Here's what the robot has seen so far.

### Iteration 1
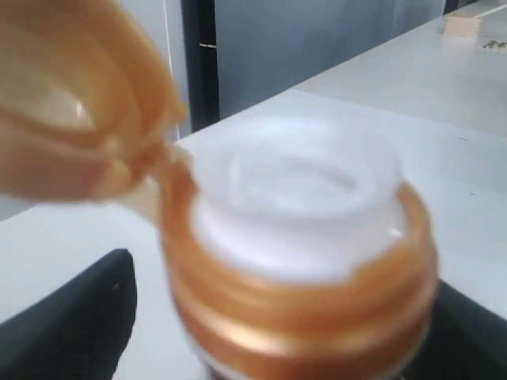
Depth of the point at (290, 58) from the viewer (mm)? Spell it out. One thousand three hundred thirty-two millimetres.
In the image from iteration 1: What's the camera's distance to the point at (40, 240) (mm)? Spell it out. Four hundred fifteen millimetres.

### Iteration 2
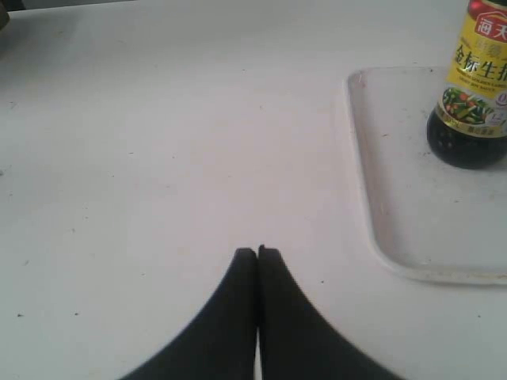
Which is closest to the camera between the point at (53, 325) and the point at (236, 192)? The point at (53, 325).
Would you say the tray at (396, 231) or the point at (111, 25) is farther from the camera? The point at (111, 25).
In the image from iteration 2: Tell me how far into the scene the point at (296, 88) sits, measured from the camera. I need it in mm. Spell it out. Four hundred twenty-nine millimetres.
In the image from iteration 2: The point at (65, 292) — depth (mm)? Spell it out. Two hundred sixty-four millimetres.
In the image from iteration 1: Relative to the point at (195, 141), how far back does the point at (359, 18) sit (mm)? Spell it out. Nine hundred eighty-four millimetres.
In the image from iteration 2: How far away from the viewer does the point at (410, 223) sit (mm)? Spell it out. Two hundred eighty-six millimetres.
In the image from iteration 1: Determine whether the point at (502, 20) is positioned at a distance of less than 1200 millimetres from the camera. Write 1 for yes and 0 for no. 0
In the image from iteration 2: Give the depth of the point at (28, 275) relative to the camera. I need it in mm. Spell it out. Two hundred seventy-four millimetres.
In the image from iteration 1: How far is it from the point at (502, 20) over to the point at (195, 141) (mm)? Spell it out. One thousand four hundred ninety-nine millimetres.
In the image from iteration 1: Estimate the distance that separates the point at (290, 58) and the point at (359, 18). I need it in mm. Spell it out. Four hundred sixty-six millimetres.
